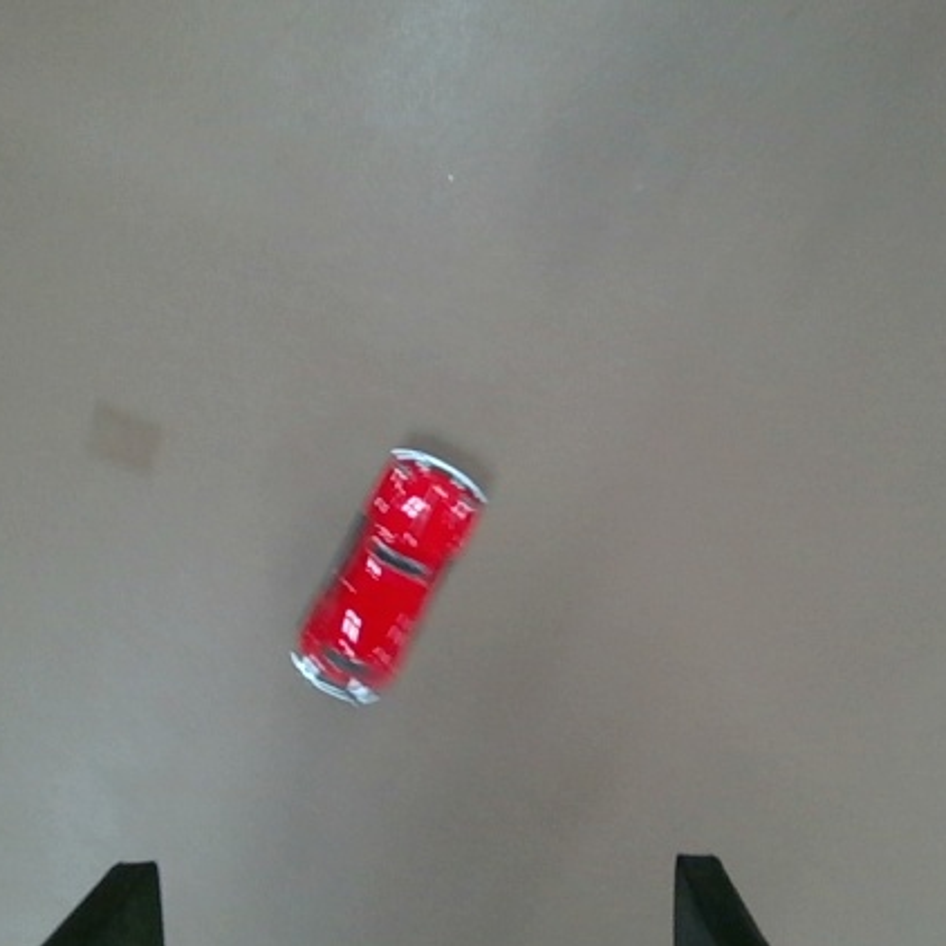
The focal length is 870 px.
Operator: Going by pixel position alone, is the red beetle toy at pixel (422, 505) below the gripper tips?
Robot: No.
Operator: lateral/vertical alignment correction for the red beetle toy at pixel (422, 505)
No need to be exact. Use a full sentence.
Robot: The end effector points straight at the red beetle toy after shifting 13 millimeters to the left and 62 millimeters up.
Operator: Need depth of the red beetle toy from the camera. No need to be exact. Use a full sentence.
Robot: In this image, the depth of the red beetle toy is roughly 370 millimeters.
